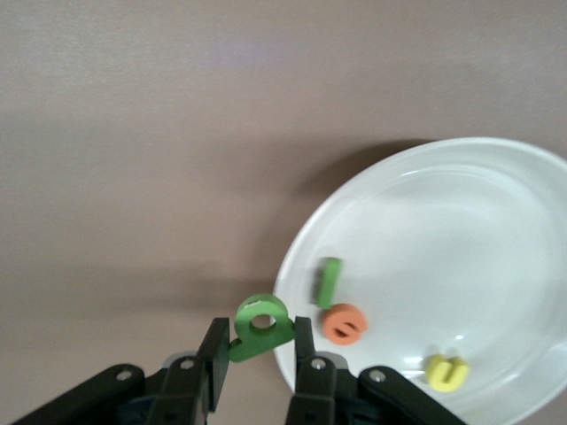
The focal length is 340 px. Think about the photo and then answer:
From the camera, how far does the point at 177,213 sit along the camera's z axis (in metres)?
0.196

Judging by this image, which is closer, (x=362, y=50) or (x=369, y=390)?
(x=369, y=390)

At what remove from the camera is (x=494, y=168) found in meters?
0.183

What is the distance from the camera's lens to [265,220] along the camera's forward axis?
199 millimetres

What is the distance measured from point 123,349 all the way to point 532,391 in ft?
0.871

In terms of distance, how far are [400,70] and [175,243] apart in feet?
0.517

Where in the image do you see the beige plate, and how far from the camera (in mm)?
[496,204], 197 mm

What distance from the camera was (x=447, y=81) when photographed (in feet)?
0.597

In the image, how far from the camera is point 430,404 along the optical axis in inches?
3.80

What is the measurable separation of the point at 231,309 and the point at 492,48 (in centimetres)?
20.8

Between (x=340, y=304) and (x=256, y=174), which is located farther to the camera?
(x=340, y=304)

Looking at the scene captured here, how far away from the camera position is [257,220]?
0.199m

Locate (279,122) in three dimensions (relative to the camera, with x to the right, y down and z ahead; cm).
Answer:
(-0.3, -4.9, 18.4)

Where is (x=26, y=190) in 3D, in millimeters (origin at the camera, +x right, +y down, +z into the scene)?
(-144, -13, 189)

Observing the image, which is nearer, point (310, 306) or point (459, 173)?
point (459, 173)

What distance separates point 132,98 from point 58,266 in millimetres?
110

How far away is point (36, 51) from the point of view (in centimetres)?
17.0

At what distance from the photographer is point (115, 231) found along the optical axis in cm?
19.8
